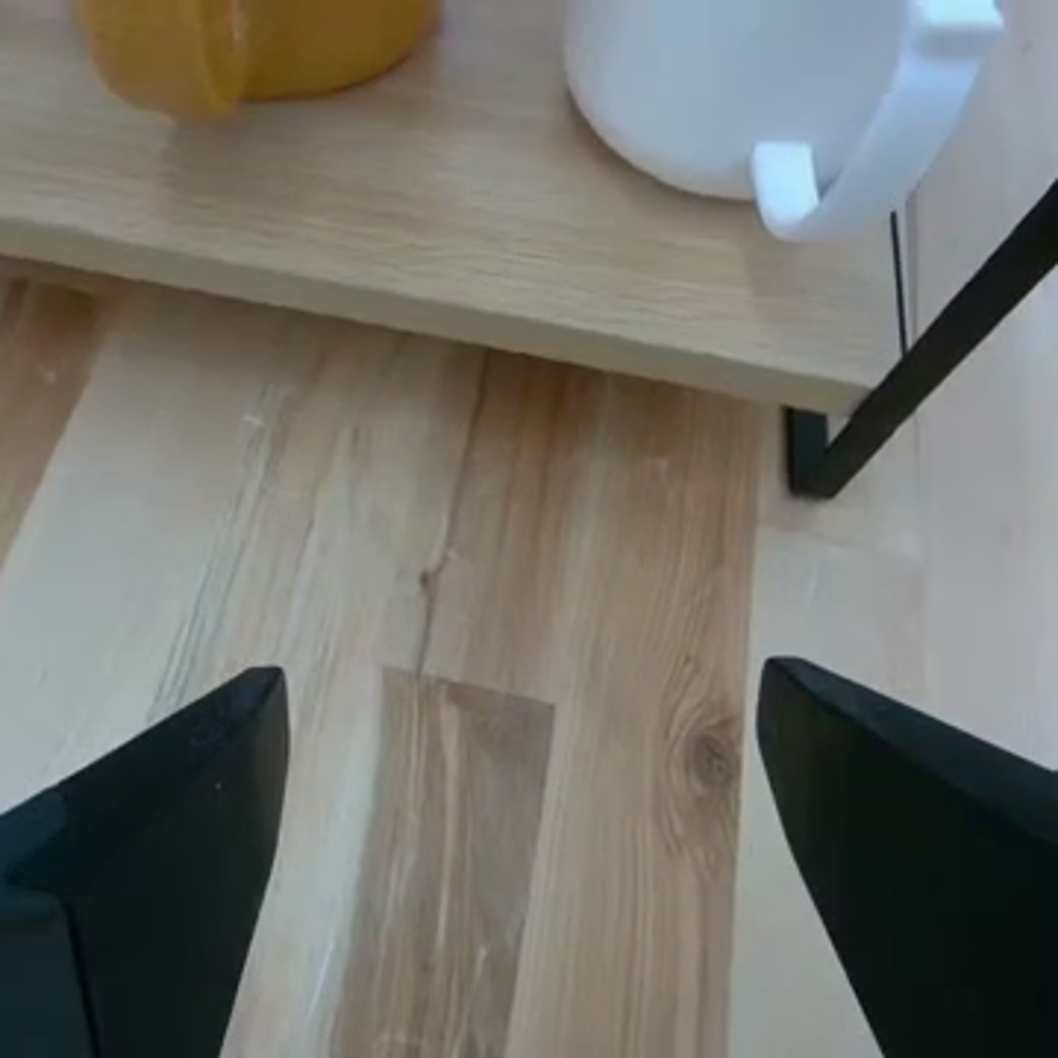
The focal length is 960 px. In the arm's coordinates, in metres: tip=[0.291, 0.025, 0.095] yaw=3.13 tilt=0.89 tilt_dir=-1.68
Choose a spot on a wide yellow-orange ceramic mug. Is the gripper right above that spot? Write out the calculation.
Wide yellow-orange ceramic mug: pixel (192, 57)
Where the gripper would land: (431, 878)
Gap right in the image ≈ -0.055 m
Gap up in the image ≈ 0.131 m
Image right, in the arm's axes = (cos(yaw), sin(yaw)) = (cos(3.13), sin(3.13)) = (-1.000, 0.012)
Image up, in the arm's axes = (-sin(yaw), cos(yaw)) = (-0.012, -1.000)
Move = gap right × image right + gap up × image up = -0.055 × (-1.000, 0.012) + 0.131 × (-0.012, -1.000) = (0.053, -0.132) m
Goal = tip + move = (0.291, 0.025) + (0.053, -0.132) = (0.344, -0.107) m
Distance to move = √(0.053² + (-0.132)²) = 0.142 m
Lined up (within 0.02 m)? 0.142 ≥ 0.02, so no
